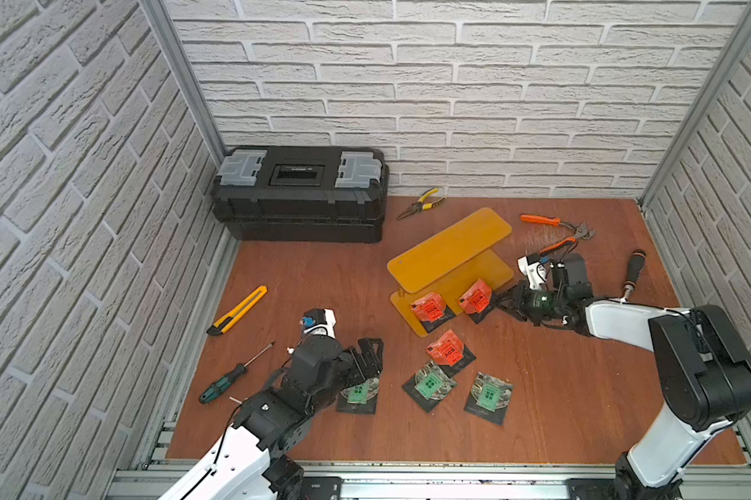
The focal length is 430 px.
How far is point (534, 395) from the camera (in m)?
0.882
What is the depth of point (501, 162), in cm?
118.0
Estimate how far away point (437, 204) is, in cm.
120.7
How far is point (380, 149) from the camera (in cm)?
113.6
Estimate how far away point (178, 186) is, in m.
0.960
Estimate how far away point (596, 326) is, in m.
0.698
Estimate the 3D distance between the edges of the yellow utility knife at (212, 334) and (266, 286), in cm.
15.5
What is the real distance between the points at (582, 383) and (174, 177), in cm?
99.2
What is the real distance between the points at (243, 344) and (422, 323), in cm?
40.1
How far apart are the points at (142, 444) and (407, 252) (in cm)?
65.7
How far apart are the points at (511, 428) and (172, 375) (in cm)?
74.4
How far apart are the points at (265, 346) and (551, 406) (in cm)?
62.5
